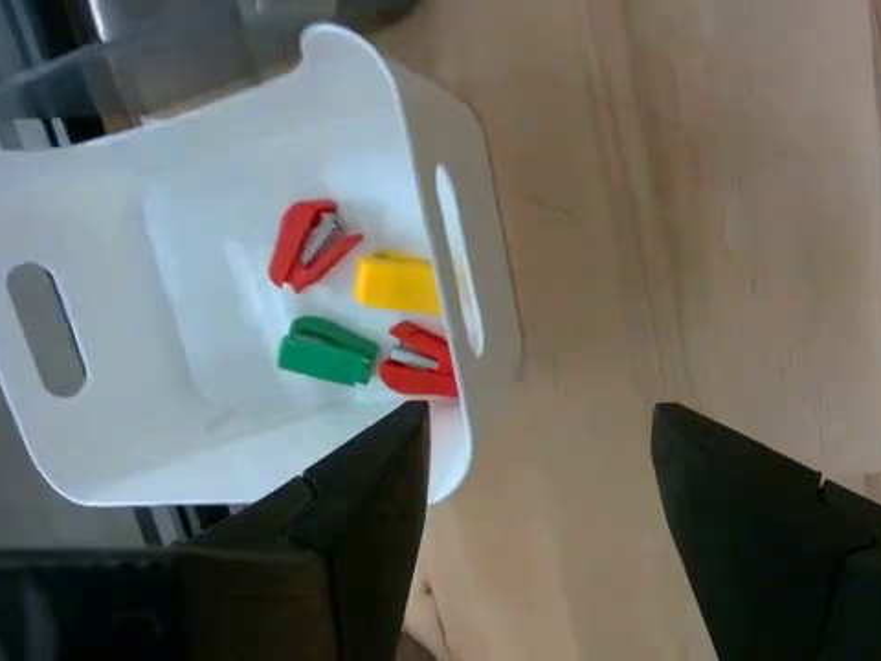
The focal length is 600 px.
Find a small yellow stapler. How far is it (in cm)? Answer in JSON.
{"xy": [393, 276], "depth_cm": 22.7}
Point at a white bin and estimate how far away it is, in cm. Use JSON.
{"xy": [140, 210], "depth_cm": 27.7}
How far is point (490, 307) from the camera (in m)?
0.205
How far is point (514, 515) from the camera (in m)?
0.263
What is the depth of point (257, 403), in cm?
28.5
